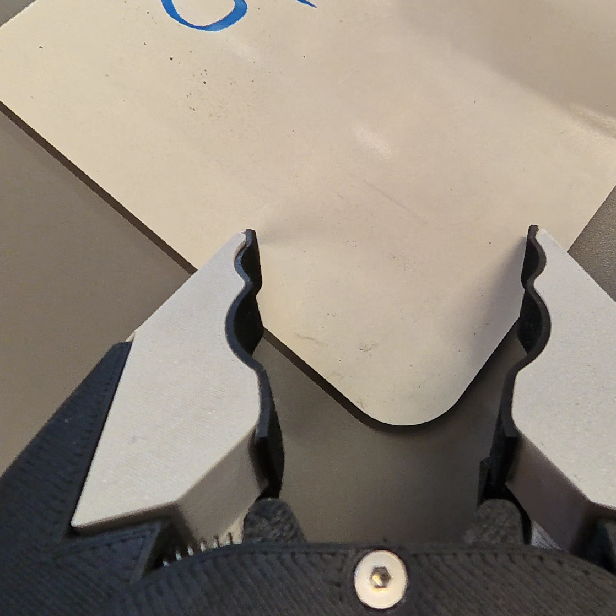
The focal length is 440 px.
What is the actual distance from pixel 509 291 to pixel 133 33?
0.179 metres

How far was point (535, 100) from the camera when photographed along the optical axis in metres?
0.147

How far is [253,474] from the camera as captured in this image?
77mm

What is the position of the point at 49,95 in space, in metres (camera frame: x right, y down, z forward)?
(-0.095, -0.084, 0.188)

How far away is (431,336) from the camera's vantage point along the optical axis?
14.0 cm

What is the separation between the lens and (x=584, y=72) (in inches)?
5.71

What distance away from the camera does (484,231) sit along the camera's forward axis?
0.467 feet

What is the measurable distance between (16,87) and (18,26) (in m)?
0.030

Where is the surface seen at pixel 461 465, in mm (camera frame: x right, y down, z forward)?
(48, 47, 132)

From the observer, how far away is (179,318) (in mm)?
103

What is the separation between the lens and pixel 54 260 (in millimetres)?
174

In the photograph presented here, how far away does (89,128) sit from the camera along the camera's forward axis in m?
0.182

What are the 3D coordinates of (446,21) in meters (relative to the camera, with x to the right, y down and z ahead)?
(0.056, -0.116, 0.161)

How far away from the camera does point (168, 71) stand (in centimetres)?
18.1
